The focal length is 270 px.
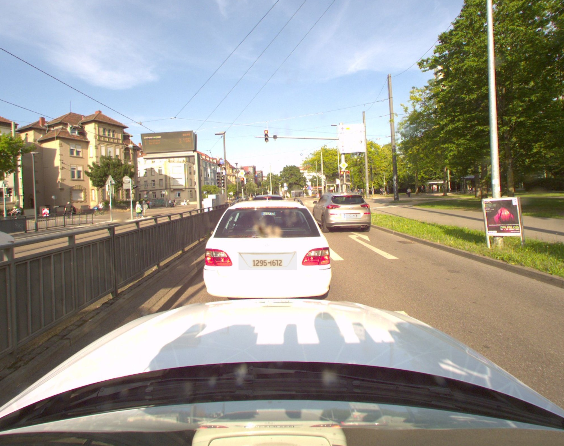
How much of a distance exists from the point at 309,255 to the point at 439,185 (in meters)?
81.8

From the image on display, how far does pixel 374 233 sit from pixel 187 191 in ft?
234

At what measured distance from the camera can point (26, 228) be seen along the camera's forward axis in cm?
1478

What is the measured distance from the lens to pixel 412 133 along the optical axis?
68.7 feet

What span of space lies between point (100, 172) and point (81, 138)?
475 inches

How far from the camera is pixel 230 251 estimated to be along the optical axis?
3443 millimetres

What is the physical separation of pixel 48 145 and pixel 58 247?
54.8 meters

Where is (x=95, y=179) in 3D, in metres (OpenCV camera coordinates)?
(-28.03, -6.43, 38.90)

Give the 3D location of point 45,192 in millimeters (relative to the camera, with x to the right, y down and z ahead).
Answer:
(-39650, -5033, 43218)

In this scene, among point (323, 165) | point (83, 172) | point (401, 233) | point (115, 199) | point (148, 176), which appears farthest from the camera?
point (148, 176)

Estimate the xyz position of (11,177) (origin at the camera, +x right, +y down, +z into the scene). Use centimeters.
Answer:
(-3641, -594, 3426)

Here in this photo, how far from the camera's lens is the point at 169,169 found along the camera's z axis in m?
71.3

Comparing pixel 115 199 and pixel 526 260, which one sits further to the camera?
pixel 115 199

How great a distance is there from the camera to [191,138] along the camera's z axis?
27.0ft

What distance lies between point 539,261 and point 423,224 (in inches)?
218

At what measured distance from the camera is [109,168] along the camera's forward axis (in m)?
40.3

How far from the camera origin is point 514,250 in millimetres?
6561

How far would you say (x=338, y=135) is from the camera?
61.0ft

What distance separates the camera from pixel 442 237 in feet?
28.0

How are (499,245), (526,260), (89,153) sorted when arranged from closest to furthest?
(526,260) → (499,245) → (89,153)

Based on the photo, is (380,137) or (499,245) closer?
(499,245)

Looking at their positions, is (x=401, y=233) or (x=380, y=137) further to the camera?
(x=380, y=137)

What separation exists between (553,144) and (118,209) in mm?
51396
